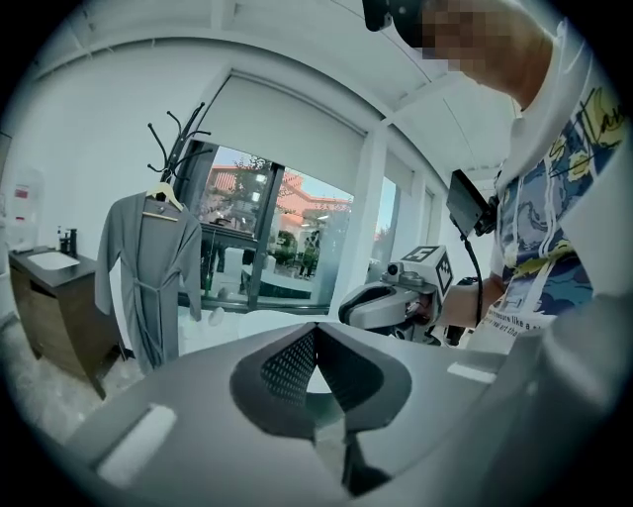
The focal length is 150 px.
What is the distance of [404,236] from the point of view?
2.010m

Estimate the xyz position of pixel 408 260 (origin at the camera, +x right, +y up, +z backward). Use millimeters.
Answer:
(145, -14, -213)

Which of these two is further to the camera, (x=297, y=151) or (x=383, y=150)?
(x=383, y=150)

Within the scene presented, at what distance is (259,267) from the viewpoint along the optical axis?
1191mm

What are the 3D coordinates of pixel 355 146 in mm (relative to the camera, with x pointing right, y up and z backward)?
(418, 1151, -1395)

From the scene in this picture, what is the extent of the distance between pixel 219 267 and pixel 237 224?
0.404 m

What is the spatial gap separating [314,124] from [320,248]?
124.0 centimetres

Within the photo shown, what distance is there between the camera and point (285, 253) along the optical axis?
4.640ft

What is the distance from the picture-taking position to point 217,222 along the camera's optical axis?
1.066 m

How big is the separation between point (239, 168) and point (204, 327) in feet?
4.149

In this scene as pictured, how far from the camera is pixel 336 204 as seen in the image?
5.122 ft

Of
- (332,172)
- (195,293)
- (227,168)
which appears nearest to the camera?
(195,293)

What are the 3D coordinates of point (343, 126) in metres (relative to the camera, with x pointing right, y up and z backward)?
(0.283, 1.335, -1.296)

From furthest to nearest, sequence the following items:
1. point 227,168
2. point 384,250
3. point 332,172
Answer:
point 384,250, point 332,172, point 227,168

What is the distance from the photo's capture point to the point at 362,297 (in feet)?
0.695

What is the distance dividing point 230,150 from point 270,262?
105.9cm

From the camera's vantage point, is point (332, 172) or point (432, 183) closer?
point (332, 172)

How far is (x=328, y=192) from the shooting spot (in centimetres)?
149.4

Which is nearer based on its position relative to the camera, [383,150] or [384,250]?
[383,150]

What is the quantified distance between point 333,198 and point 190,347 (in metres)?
1.779

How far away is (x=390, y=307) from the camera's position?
16.5cm

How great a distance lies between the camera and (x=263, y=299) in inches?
54.06

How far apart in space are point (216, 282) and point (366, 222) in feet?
4.810
